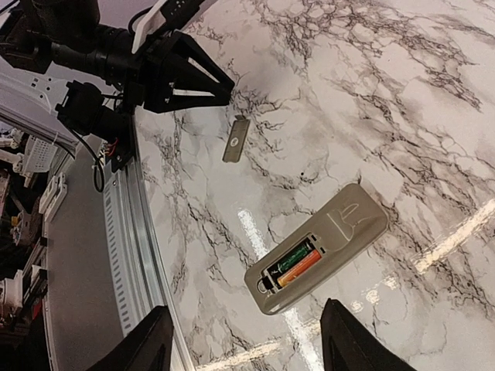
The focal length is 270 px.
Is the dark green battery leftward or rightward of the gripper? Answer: Right
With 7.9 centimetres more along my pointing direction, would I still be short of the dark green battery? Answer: Yes
